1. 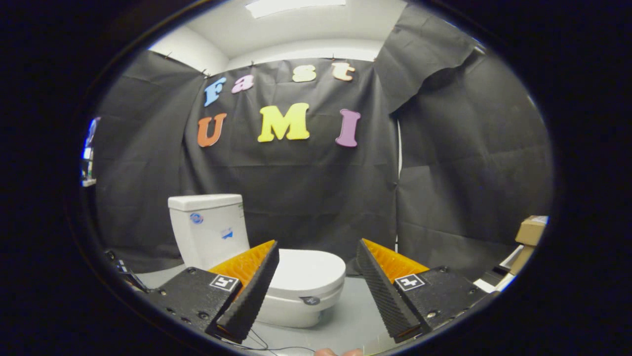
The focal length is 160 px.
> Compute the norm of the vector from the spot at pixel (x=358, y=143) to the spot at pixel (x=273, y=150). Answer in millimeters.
Roughly 637 mm
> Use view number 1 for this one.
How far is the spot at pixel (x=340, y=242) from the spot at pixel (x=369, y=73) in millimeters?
Roughly 1705 mm
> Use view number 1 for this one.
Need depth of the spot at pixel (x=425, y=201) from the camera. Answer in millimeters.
Roughly 725 mm
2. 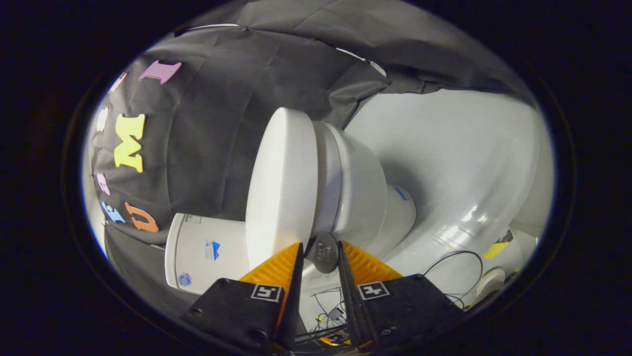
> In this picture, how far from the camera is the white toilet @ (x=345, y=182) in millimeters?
Roughly 161 mm
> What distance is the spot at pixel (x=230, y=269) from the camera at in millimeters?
Roughly 345 mm
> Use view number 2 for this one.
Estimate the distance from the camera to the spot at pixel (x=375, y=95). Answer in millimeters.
Roughly 749 mm
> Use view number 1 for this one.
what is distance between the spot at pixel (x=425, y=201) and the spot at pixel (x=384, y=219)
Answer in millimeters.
Roughly 412 mm
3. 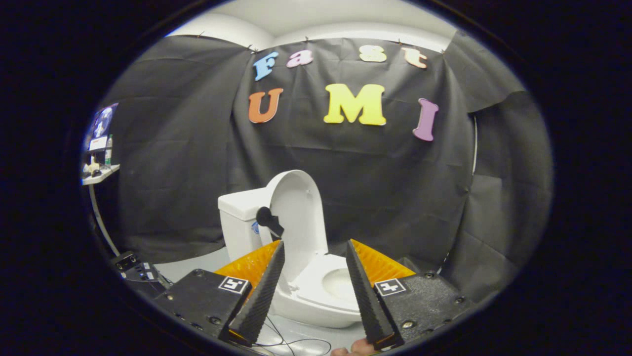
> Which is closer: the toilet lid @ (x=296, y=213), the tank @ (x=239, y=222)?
The tank
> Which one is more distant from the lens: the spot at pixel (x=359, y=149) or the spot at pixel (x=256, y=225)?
The spot at pixel (x=359, y=149)
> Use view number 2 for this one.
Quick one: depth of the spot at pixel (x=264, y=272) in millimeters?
Roughly 85 mm
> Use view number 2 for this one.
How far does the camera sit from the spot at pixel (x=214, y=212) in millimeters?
Roughly 946 mm
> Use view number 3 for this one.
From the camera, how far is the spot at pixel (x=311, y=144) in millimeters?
Roughly 1084 mm
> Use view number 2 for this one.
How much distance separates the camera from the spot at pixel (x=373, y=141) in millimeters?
Roughly 708 mm
